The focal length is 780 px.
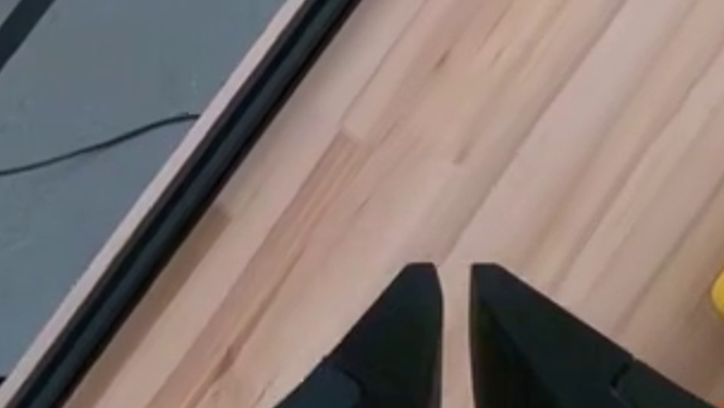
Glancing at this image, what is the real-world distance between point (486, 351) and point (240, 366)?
0.36m

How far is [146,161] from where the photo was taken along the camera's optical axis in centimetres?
144.8

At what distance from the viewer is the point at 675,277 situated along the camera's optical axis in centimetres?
38.0

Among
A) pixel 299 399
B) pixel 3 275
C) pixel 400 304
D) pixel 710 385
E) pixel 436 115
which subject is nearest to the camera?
pixel 299 399

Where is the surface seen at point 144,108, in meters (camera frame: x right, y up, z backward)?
(-0.411, 0.183, -1.474)

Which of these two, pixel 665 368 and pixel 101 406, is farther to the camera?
pixel 101 406

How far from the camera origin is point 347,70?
1.478 feet

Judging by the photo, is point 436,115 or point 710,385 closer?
point 710,385

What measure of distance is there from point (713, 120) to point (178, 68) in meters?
1.23

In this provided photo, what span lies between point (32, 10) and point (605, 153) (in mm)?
1486

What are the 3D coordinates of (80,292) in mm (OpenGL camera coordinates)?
(-163, -51, -457)

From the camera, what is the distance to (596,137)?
405 mm

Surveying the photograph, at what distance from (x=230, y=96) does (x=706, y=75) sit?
0.26 meters

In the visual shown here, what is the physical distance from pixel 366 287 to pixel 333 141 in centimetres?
8.6

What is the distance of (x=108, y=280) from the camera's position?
445mm

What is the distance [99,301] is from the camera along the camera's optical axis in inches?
17.64

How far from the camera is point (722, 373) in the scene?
366 millimetres

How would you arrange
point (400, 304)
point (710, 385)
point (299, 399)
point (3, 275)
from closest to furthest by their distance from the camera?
point (299, 399)
point (400, 304)
point (710, 385)
point (3, 275)

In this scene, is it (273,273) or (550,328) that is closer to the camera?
(550,328)

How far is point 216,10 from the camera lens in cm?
148.7

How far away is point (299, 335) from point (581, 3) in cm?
24.0

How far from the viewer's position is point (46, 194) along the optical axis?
4.871 ft

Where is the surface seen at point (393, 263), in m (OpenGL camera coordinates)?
(0.017, -0.032, -0.420)
